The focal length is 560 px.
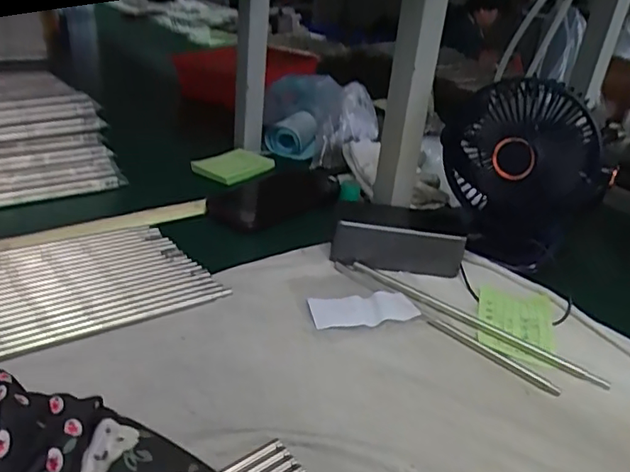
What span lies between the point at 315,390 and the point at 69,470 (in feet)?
0.755

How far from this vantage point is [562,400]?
0.432 metres

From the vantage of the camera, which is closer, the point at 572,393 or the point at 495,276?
the point at 572,393

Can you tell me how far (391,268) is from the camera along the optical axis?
23.00 inches

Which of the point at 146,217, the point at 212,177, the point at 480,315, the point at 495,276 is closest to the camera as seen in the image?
the point at 480,315

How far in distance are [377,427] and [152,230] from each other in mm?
343

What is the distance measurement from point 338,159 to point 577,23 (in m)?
0.414

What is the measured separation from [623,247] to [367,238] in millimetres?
467

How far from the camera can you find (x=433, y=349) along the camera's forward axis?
45.8 cm

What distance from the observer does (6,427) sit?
19.5cm

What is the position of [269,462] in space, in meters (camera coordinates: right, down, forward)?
(-0.028, 0.140, 0.345)

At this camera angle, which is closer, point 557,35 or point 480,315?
point 480,315

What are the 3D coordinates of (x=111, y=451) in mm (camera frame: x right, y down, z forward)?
(-75, 79, 205)

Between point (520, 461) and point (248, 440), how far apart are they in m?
0.180

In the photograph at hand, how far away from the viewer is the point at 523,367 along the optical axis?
1.529 feet

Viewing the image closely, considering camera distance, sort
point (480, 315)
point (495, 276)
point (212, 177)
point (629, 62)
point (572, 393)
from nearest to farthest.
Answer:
1. point (572, 393)
2. point (480, 315)
3. point (495, 276)
4. point (212, 177)
5. point (629, 62)

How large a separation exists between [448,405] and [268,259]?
0.238 metres

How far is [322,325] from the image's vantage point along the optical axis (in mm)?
472

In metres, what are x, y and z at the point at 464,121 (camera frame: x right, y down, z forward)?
(0.163, -0.126, 0.618)

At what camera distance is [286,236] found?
607 millimetres

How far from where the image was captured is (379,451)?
364 millimetres

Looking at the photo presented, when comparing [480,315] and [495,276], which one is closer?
[480,315]

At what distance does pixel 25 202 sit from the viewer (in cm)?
66.2
